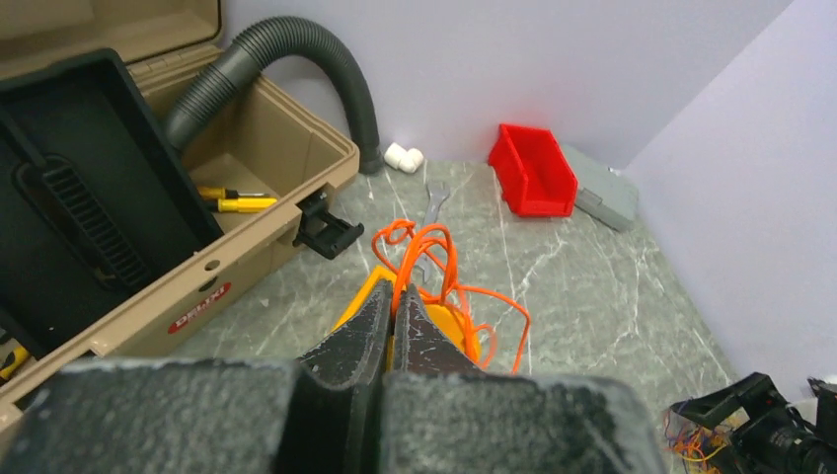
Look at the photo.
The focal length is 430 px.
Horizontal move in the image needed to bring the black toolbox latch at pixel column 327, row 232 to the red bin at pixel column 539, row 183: right.
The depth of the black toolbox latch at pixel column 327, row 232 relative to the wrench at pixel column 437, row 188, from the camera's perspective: closer.
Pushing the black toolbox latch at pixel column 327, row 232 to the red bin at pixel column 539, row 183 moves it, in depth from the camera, farther
